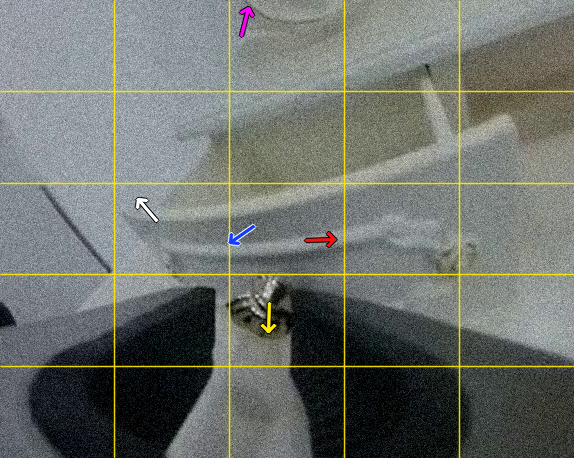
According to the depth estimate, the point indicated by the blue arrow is 117 mm from the camera.
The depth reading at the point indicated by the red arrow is 104 mm.
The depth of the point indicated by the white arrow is 566 mm.
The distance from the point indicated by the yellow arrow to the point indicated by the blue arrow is 37 mm.
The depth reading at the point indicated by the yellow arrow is 118 mm.
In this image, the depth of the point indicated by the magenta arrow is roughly 216 mm.
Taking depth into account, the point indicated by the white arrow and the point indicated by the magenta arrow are 464 mm apart.
